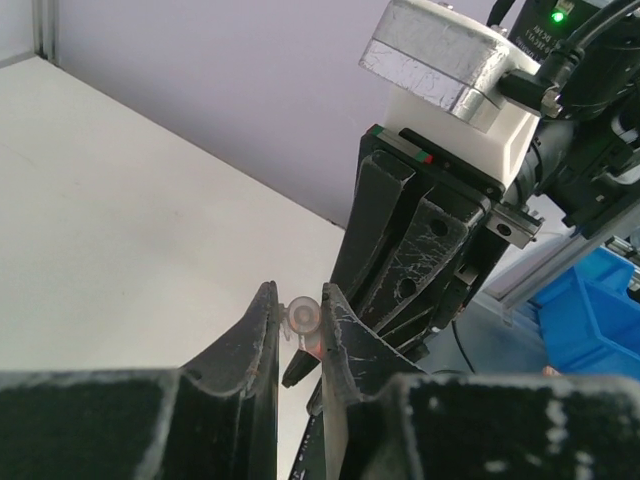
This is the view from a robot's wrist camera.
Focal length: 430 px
| farther from lens, the spot at (145,256) or the spot at (53,286) | the spot at (145,256) |
| the spot at (186,352) camera depth | 0.52 meters |
| Euclidean distance the spot at (38,161) to the spot at (186,352) | 0.36 meters |
| the spot at (38,161) depth from viewpoint | 0.61 meters |
| the spot at (534,370) distance from lens | 0.76 meters |
| the spot at (52,80) depth from viewpoint | 0.73 meters |
| the spot at (194,214) camera range | 0.67 meters |
